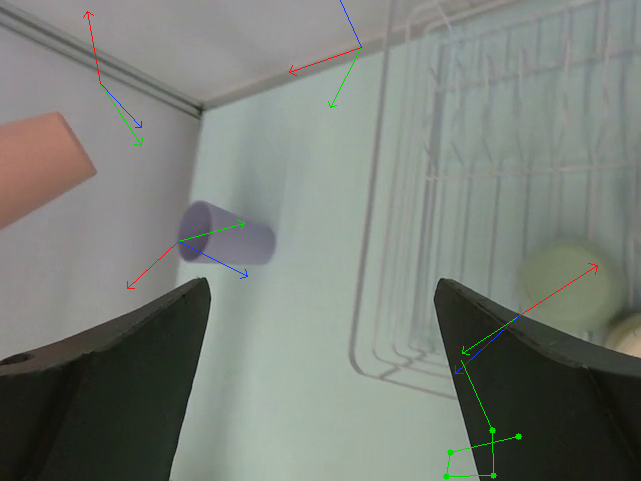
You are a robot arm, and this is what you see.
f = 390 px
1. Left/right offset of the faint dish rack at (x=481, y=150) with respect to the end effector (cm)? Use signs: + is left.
-17.5
